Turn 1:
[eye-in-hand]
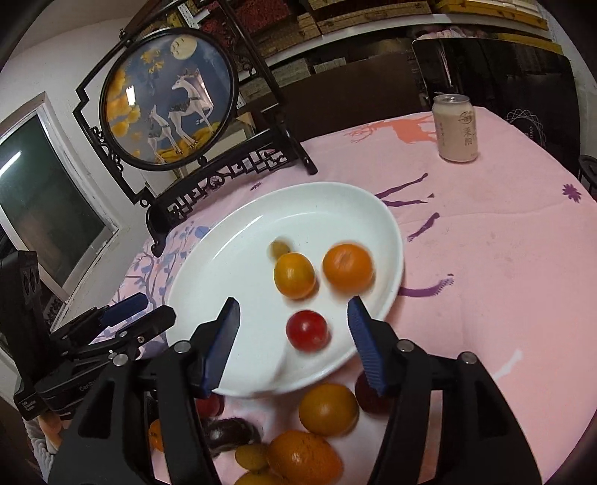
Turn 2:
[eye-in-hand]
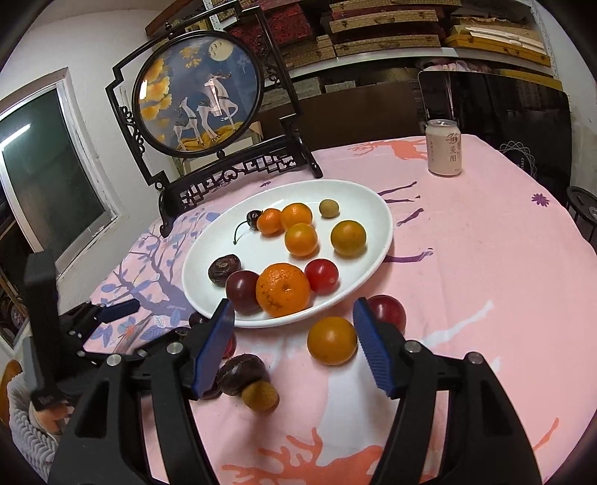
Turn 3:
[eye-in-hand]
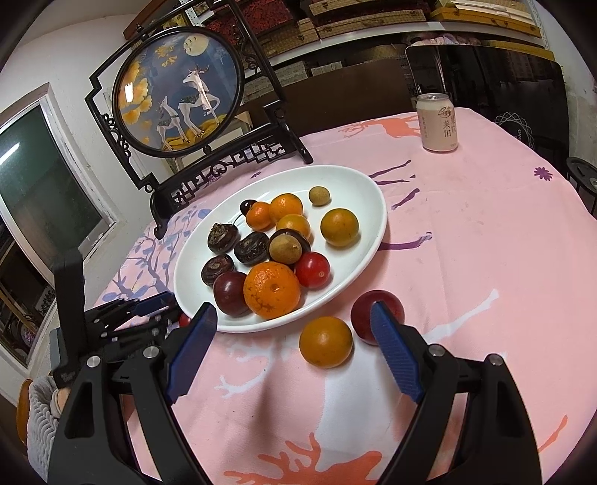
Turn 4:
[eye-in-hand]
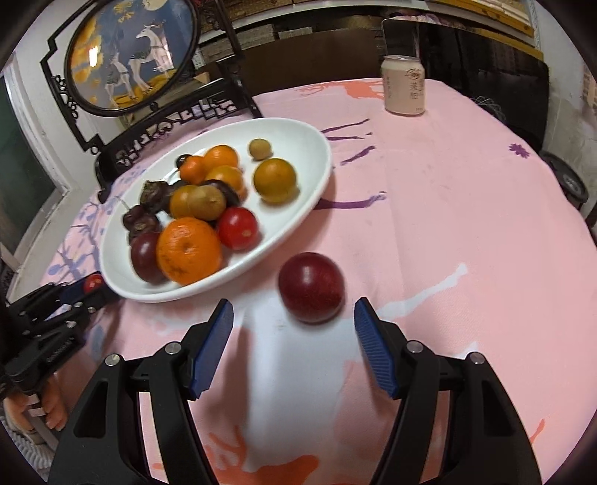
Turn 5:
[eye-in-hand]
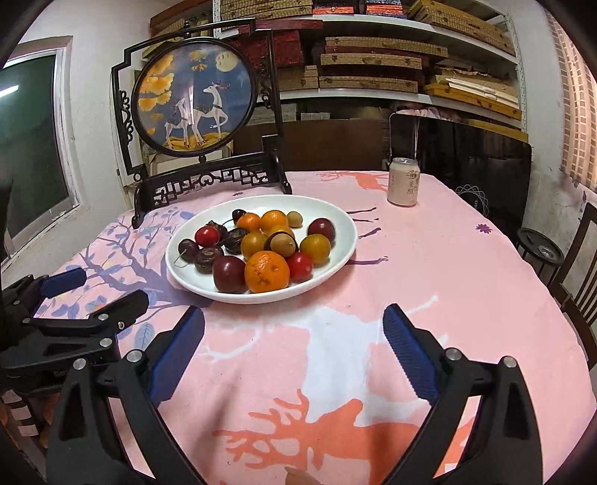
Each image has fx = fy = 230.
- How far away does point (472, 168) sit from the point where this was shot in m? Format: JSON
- {"value_m": 0.998}
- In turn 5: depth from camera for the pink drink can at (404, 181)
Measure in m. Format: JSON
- {"value_m": 0.390}
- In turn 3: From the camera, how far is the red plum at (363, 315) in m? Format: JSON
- {"value_m": 0.137}
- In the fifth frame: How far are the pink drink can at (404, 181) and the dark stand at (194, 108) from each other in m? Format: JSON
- {"value_m": 0.477}
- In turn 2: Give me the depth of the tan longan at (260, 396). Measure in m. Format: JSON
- {"value_m": 0.132}
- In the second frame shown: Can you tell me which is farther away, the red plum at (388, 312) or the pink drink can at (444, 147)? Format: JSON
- {"value": "pink drink can"}
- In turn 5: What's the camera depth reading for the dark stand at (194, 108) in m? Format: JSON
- {"value_m": 0.422}
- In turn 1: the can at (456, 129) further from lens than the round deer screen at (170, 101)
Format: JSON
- {"value": false}
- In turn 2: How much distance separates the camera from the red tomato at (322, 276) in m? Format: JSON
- {"value_m": 0.191}
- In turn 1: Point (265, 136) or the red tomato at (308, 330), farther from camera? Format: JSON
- {"value": "point (265, 136)"}
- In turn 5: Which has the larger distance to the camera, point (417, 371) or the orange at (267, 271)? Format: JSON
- {"value": "orange at (267, 271)"}
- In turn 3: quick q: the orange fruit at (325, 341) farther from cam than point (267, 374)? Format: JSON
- {"value": false}
